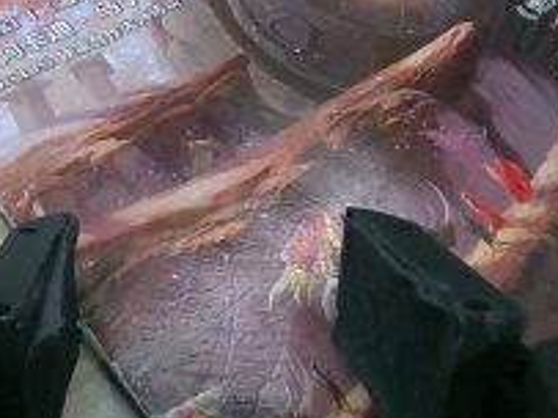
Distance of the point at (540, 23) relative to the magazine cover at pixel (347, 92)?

Approx. 0.059 meters

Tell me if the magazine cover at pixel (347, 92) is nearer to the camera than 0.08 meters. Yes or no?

No

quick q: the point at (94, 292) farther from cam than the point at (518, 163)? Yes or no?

No

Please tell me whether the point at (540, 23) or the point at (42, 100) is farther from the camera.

The point at (540, 23)

